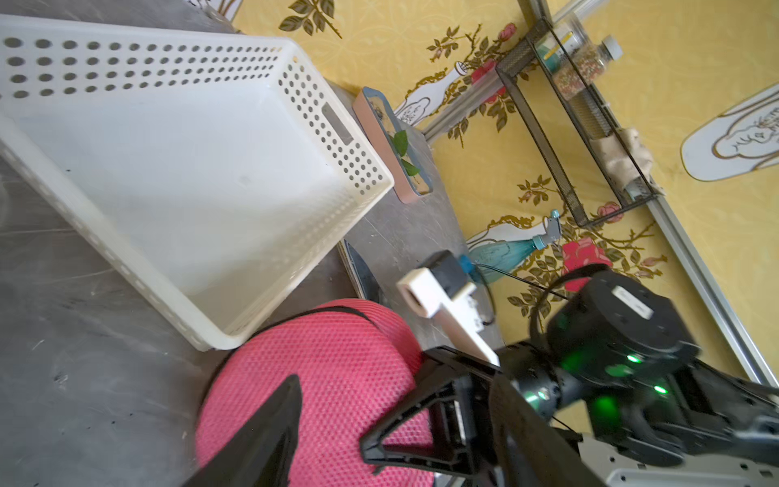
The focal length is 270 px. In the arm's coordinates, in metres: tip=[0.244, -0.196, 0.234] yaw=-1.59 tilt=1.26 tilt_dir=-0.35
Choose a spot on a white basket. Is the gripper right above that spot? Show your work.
White basket: pixel (190, 143)
Spot straight below the gripper: (221, 423)
Gap right in the image ≈ -0.106 m
Gap up in the image ≈ 0.254 m
Image right, in the arm's axes = (cos(yaw), sin(yaw)) = (cos(-1.59), sin(-1.59)) = (-0.019, -1.000)
Image up, in the arm's axes = (-sin(yaw), cos(yaw)) = (1.000, -0.019)
Move = gap right * image right + gap up * image up = -0.106 * (-0.019, -1.000) + 0.254 * (1.000, -0.019) = (0.256, 0.101) m
New position = tip + move = (0.244, -0.196) + (0.256, 0.101) = (0.500, -0.095) m
Distance to move = sqrt(0.256^2 + 0.101^2) = 0.275 m
Lined up (within 0.02 m)? 0.275 >= 0.02, so no
